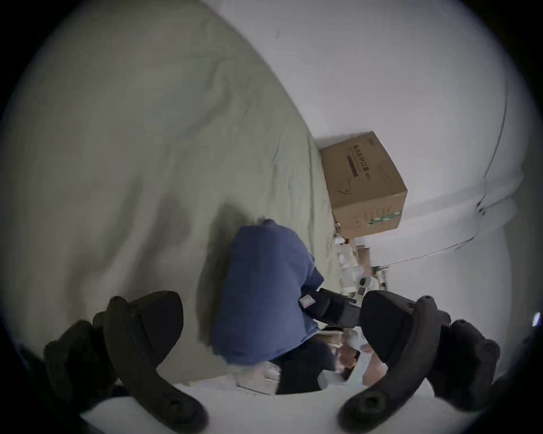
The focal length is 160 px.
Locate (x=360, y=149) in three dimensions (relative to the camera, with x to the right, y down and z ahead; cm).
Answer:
(67.7, -51.8, 103.6)

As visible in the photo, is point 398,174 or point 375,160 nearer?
point 398,174

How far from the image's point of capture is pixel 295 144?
1.639 ft

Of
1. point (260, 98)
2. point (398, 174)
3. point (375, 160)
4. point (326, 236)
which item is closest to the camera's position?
point (260, 98)

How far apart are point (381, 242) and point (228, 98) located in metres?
2.528

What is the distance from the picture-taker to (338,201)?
94.3 centimetres

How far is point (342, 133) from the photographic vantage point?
1052mm

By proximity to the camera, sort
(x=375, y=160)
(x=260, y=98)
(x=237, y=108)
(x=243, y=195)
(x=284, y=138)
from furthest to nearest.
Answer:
1. (x=375, y=160)
2. (x=284, y=138)
3. (x=260, y=98)
4. (x=237, y=108)
5. (x=243, y=195)

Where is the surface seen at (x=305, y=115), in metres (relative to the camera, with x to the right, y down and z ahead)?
(0.238, -0.716, 0.963)

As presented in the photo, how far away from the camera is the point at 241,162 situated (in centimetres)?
20.8

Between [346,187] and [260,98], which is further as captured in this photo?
[346,187]

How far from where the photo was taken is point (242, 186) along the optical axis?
0.201m

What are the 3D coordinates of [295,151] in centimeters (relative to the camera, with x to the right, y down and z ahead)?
(7.3, -20.8, 47.1)

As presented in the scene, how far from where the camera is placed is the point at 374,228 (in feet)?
3.397

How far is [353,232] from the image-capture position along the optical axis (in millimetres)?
1117

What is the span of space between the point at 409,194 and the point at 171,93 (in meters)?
2.279

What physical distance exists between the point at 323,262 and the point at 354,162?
87.2 centimetres

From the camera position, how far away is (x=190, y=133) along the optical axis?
13.8cm

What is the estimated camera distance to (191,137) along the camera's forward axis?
13.9cm

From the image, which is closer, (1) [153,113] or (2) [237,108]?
(1) [153,113]

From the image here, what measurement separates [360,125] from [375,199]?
0.606m

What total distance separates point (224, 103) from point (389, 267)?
3366 mm

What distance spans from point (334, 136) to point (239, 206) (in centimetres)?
120.9
